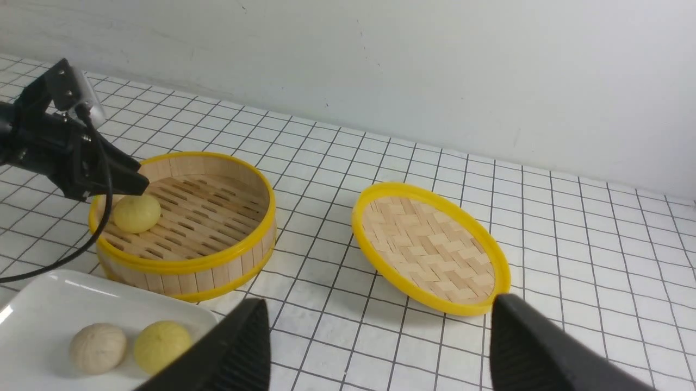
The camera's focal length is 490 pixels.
Distance (the surface at (471,29), the surface at (473,101))	121 mm
depth gap the surface at (142,131) vs the surface at (196,304)	270 mm
the surface at (162,292) distance from lens	572 mm
